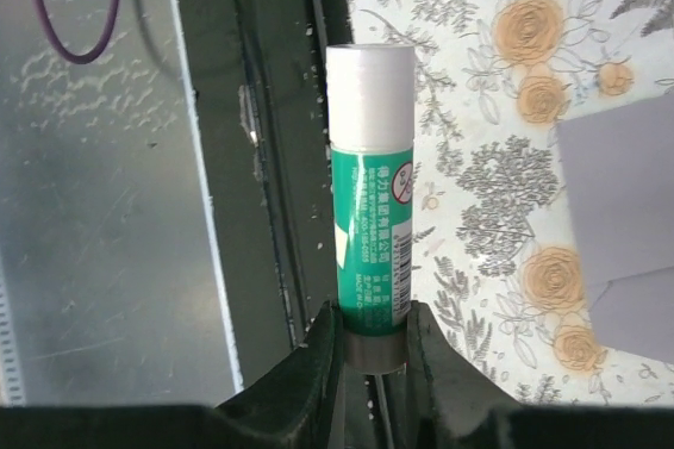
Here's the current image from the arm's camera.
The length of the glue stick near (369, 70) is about 80 millimetres.
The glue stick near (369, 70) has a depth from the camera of 106 millimetres.
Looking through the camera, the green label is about 116 millimetres away.
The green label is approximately 18 millimetres in width.
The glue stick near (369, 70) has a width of 18 millimetres.
